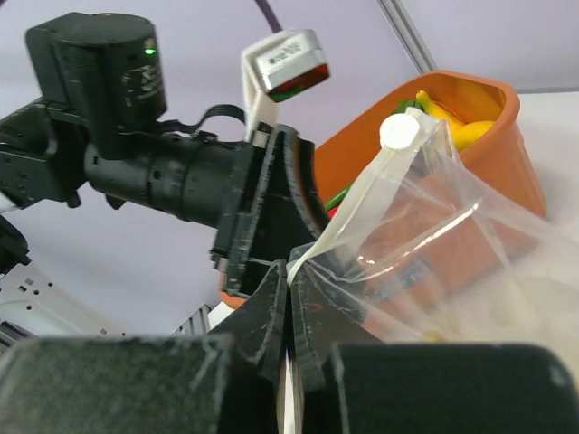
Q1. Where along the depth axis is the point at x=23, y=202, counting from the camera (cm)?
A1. The camera is 28.9 cm from the point at x=23, y=202.

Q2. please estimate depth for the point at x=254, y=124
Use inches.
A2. Maybe 9.3 in.

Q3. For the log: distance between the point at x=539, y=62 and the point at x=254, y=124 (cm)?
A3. About 60.3 cm apart.

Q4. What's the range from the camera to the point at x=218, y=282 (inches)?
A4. 34.8 in.

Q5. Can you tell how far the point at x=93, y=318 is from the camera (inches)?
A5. Looks like 20.7 in.

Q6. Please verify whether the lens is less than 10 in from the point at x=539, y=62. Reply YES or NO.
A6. NO

